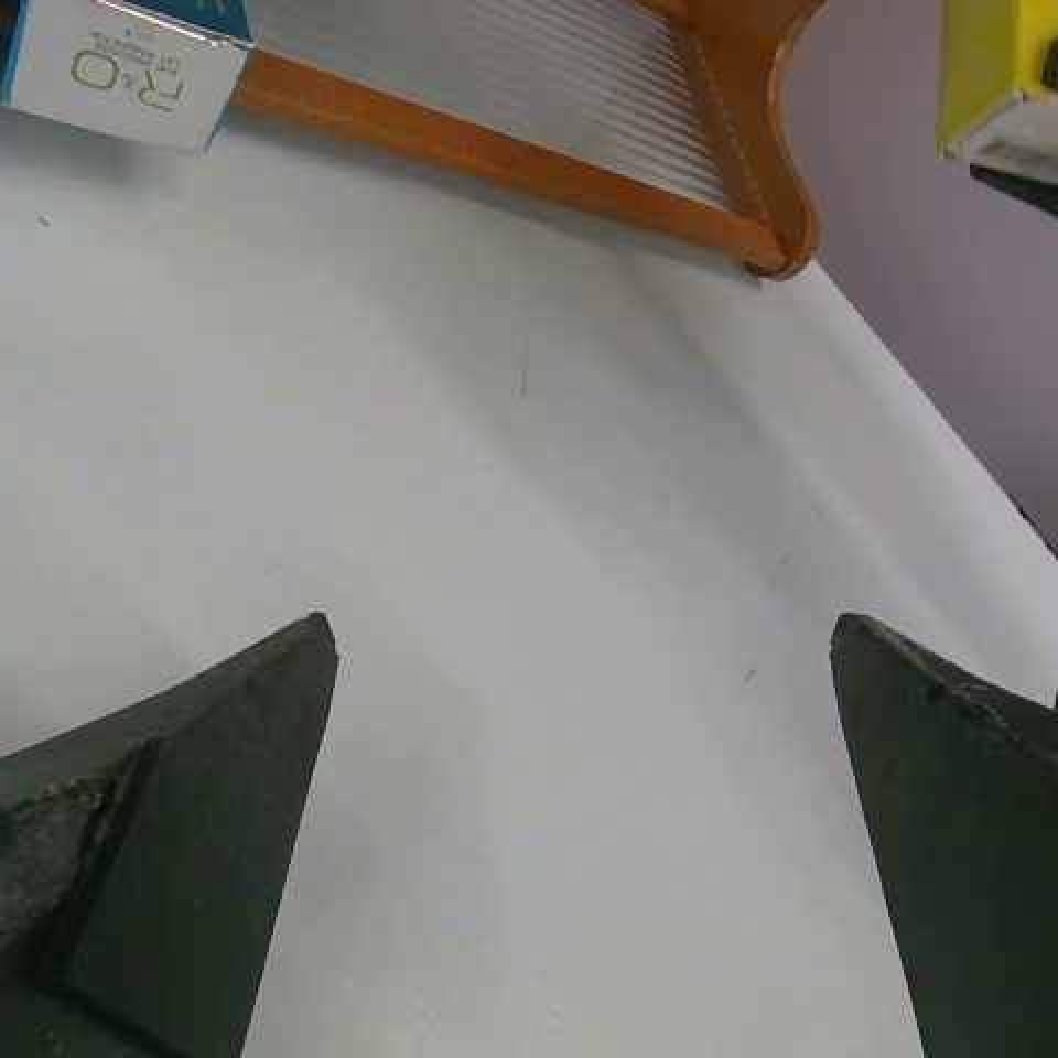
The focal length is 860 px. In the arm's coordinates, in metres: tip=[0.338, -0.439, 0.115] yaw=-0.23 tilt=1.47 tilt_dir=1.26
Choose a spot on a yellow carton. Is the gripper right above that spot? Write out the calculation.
Yellow carton: at (1006, 122)
Going straight down, the gripper lands at: (353, 782)
Offset right in the picture ~ 0.082 m
Offset up in the picture ~ 0.134 m
Picture right, in the arm's axes = (cos(yaw), sin(yaw)) = (cos(-0.23), sin(-0.23)) = (0.974, -0.228)
Picture up, in the arm's axes = (-sin(yaw), cos(yaw)) = (0.228, 0.974)
Move = offset right * picture right + offset up * picture up = 0.082 * (0.974, -0.228) + 0.134 * (0.228, 0.974) = (0.110, 0.112) m
Target = tip + move = (0.338, -0.439) + (0.110, 0.112) = (0.448, -0.327) m
Distance to move = sqrt(0.110**2 + 0.112**2) = 0.157 m
Lined up (within 0.02 m)? 0.157 >= 0.02, so no
